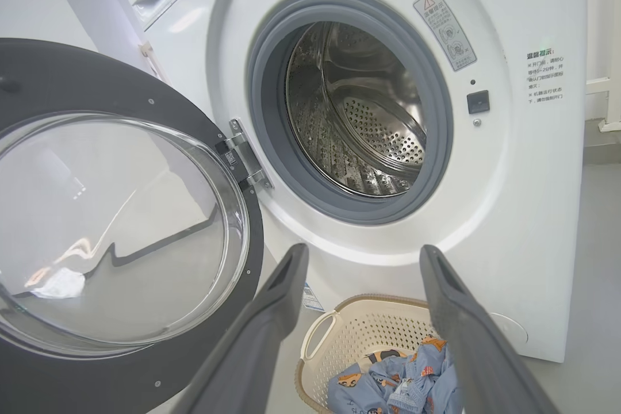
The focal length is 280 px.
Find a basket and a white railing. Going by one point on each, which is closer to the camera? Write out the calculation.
Basket: pixel (380, 322), depth ≈ 56.8 cm
White railing: pixel (620, 81), depth ≈ 76.2 cm
Depths: 56.8 < 76.2
Closer to the camera: basket
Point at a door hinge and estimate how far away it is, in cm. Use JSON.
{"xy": [237, 142], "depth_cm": 48.5}
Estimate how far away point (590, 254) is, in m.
0.606
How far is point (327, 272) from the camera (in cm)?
59.9
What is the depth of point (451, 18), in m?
0.265
